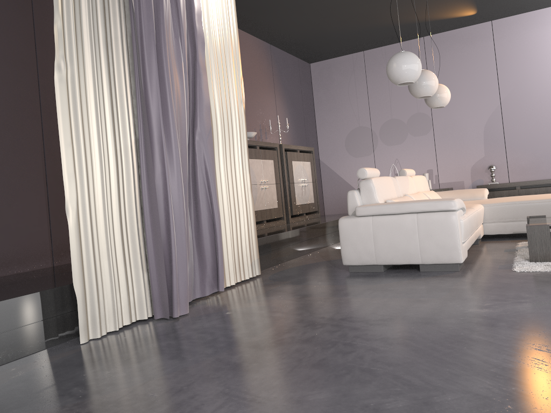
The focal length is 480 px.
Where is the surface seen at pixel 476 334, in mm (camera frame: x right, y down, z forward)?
(866, 652, 2053)

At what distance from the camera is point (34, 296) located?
244 cm

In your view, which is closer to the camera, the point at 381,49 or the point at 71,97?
the point at 71,97

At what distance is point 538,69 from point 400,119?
2074 millimetres

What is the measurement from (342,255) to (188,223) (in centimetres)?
138

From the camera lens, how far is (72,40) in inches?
103

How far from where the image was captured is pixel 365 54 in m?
8.09

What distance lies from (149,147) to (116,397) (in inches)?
58.5

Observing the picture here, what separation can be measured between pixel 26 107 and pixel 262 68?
394 cm

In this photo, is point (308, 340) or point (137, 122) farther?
point (137, 122)

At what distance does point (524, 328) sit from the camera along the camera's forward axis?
207 cm

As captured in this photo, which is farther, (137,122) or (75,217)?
(137,122)

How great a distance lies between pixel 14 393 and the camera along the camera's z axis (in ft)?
6.13

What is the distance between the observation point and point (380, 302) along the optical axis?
2.78m

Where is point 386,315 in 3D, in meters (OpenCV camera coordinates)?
(0.58, 0.69, 2.48)

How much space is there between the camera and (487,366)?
1.69 m

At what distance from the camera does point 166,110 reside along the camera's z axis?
9.83ft

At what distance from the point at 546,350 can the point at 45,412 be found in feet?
6.01

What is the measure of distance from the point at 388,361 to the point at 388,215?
1.98 meters

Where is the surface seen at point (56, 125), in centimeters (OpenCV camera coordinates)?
(-176, -46, 382)

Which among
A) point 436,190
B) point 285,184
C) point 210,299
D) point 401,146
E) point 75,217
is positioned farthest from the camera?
point 401,146

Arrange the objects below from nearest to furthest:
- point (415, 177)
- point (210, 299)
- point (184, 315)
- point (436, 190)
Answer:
point (184, 315) < point (210, 299) < point (415, 177) < point (436, 190)

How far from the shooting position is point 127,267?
282 centimetres
